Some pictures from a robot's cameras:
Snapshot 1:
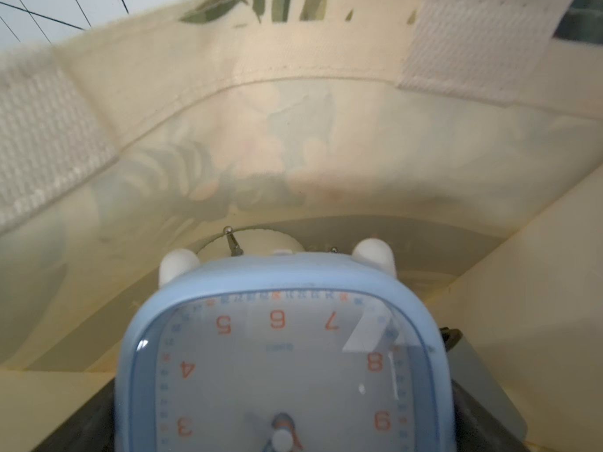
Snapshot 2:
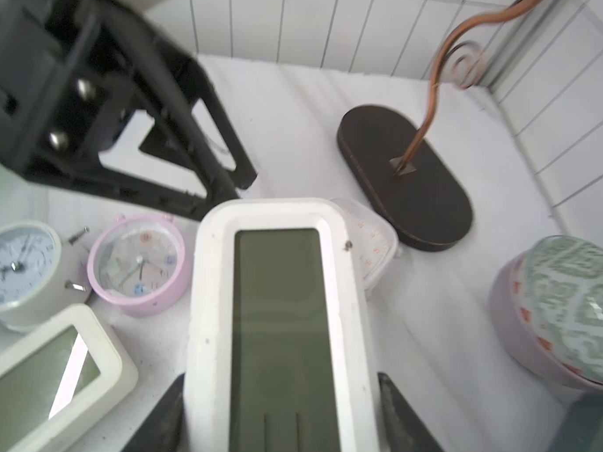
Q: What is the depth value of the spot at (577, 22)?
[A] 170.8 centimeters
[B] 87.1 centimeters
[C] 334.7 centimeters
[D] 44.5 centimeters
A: D
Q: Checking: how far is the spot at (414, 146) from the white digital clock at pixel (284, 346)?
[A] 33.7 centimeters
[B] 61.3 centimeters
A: A
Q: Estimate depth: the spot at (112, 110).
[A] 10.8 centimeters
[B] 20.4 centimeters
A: A
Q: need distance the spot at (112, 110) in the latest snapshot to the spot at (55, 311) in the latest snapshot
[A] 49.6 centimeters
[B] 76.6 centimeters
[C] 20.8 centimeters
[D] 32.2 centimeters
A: C
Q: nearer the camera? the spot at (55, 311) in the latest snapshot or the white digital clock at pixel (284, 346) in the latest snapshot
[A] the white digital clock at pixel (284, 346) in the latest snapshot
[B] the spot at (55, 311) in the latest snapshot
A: A
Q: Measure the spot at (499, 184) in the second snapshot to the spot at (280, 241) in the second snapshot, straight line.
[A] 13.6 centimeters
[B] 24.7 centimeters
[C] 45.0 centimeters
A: C
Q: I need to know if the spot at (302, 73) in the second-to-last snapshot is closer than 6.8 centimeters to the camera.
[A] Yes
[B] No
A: B
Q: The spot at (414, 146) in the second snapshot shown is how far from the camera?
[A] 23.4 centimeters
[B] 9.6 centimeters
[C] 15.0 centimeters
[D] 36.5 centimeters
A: D
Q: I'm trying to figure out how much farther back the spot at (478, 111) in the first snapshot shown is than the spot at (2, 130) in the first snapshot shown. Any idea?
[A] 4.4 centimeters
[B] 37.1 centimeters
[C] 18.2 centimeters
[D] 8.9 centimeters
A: A
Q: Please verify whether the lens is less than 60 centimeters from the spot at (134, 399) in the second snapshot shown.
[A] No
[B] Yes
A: B
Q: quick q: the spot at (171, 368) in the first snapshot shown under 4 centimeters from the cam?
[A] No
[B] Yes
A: A
